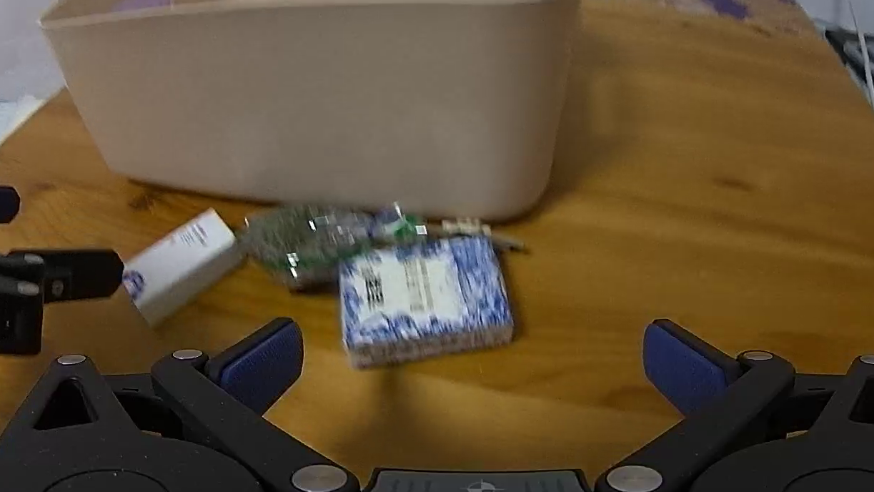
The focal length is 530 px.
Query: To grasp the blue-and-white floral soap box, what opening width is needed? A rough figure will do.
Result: 63 mm.
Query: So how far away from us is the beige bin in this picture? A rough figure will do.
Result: 183 mm.
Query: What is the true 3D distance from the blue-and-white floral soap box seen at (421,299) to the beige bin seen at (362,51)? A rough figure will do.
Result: 94 mm.
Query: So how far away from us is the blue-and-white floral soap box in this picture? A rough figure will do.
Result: 198 mm.
